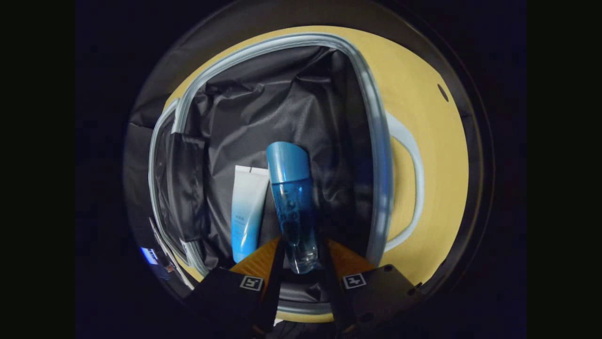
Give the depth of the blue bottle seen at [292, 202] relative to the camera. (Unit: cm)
12.2 centimeters
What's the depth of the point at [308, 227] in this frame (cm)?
12.6 centimeters
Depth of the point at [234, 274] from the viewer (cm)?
7.1 centimeters
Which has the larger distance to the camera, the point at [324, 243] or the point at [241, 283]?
The point at [324, 243]
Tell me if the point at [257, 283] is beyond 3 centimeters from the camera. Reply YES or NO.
YES
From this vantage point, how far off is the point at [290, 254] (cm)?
12.5 centimeters
